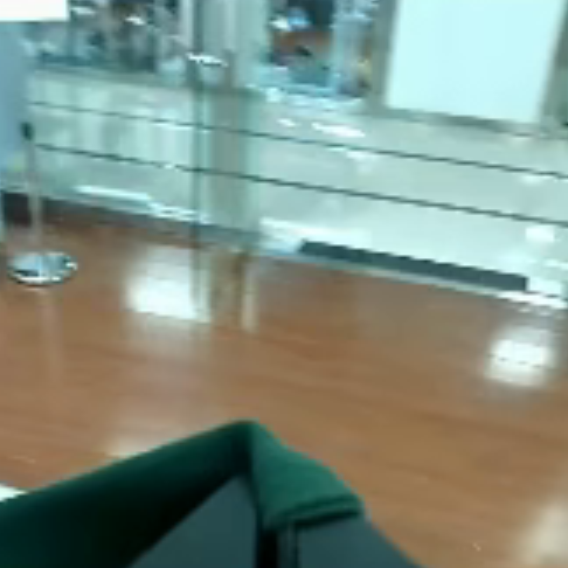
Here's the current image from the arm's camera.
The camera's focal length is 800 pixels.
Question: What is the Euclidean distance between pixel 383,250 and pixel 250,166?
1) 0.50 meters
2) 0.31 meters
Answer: 2) 0.31 meters

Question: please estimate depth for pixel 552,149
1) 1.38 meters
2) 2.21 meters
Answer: 1) 1.38 meters

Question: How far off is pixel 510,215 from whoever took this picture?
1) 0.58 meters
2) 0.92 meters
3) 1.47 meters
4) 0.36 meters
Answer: 3) 1.47 meters

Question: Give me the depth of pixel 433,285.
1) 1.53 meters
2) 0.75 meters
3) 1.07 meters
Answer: 1) 1.53 meters

